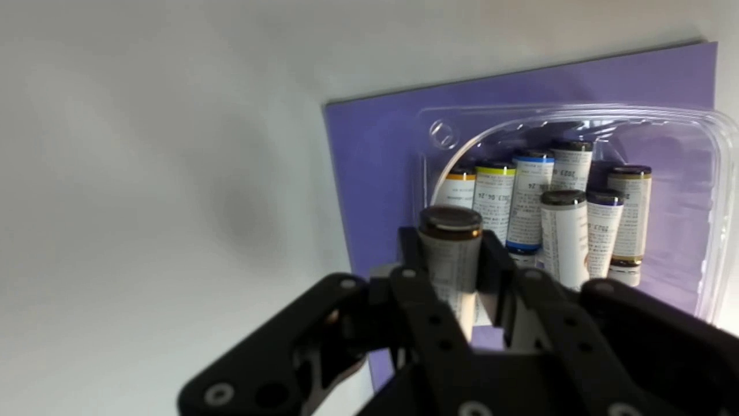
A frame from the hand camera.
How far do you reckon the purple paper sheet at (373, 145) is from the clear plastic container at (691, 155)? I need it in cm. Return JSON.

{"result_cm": 21.5}

